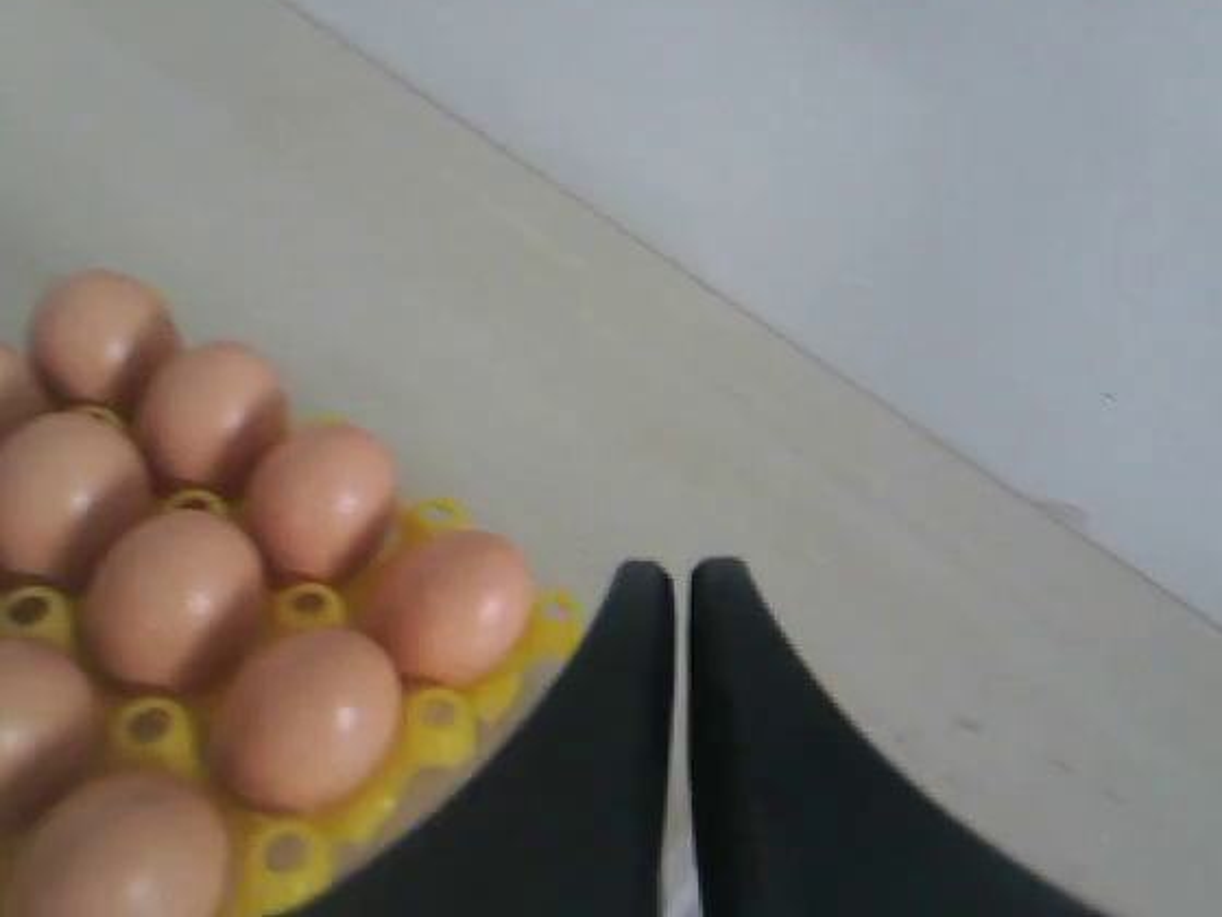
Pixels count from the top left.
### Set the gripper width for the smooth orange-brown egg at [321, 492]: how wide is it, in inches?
1.7in

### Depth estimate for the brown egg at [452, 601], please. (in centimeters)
29.2cm

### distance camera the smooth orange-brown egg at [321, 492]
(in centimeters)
30.4cm

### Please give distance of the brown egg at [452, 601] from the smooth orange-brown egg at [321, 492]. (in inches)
2.0in

